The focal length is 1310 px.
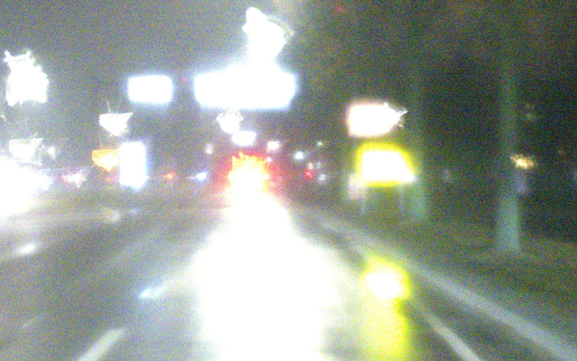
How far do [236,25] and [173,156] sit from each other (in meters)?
8.06

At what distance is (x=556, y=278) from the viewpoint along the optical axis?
1664 centimetres

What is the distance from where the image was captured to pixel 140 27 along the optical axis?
240 feet

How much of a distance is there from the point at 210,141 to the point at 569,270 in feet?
185

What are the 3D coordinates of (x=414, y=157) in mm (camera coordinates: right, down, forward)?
(3234, -580, 33707)

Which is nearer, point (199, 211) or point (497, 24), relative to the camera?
point (497, 24)

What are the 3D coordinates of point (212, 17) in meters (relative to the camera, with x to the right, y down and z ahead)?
(-4.24, -9.01, 73.40)

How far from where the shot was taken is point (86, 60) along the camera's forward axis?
73.1 metres

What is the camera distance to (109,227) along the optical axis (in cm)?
7346

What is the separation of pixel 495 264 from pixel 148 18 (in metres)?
56.7

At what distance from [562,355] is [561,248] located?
1165cm

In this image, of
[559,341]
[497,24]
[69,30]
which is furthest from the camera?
[69,30]

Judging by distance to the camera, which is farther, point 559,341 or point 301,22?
point 301,22

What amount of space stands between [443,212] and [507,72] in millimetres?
14562

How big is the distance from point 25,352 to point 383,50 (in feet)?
78.1

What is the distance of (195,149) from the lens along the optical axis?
2908 inches

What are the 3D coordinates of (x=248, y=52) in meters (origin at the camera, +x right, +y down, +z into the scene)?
(-2.23, -7.10, 73.68)

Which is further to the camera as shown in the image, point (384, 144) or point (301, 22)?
point (301, 22)

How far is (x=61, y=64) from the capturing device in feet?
239

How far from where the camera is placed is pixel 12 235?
33.7 m

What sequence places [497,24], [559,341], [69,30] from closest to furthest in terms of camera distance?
1. [559,341]
2. [497,24]
3. [69,30]

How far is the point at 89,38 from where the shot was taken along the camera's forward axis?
240ft

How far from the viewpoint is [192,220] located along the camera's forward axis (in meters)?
74.0
